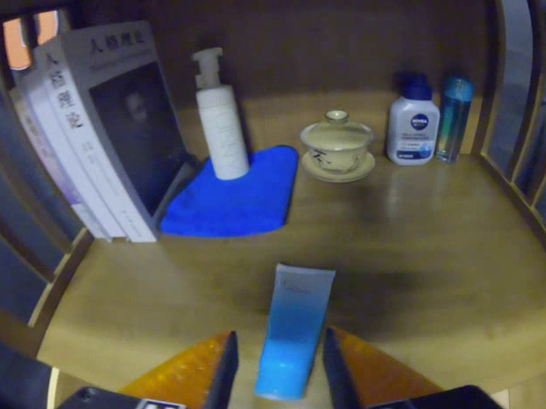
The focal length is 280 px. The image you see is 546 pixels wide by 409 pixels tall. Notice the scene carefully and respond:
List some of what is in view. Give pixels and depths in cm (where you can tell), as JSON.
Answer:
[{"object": "books", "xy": [104, 129], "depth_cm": 21.2}, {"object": "wooden countertop", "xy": [420, 252], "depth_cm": 22.6}, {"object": "blue tube", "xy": [292, 331]}]

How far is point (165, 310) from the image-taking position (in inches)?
8.50

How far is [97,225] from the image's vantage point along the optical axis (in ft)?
0.939

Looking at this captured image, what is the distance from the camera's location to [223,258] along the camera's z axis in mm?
258

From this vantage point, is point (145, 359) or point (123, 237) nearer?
point (145, 359)

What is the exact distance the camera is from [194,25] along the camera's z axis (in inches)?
10.34

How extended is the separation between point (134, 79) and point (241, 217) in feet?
0.690

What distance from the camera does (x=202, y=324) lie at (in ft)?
0.660

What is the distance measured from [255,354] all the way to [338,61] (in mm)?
349

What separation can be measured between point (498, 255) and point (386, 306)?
0.133 meters

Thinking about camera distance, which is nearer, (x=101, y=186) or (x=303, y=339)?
(x=303, y=339)

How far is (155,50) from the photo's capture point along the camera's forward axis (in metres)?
0.282

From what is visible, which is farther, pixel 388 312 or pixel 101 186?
pixel 101 186

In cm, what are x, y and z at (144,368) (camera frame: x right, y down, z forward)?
(-10.3, 14.5, 16.8)

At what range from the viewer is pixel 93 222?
28.5cm

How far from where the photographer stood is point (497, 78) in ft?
0.759

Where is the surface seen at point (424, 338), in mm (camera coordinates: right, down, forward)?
(108, 109, 160)

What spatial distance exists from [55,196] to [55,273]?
10.0 cm
